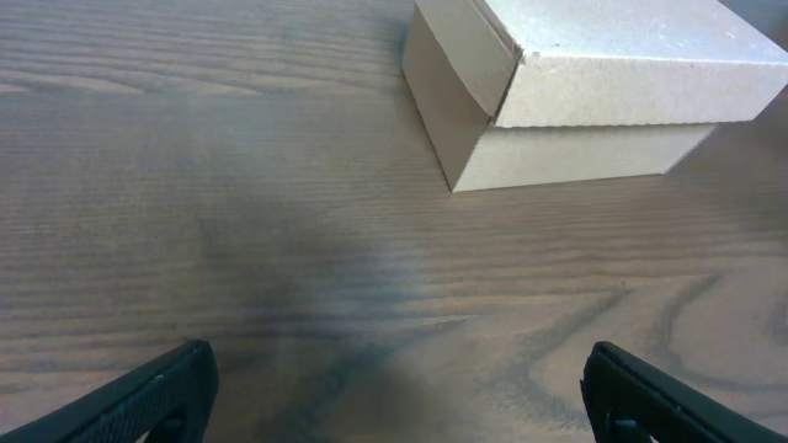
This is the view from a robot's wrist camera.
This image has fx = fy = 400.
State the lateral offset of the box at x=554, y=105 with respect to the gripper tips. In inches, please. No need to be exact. right: 3
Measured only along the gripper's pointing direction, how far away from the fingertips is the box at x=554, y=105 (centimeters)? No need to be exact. 14
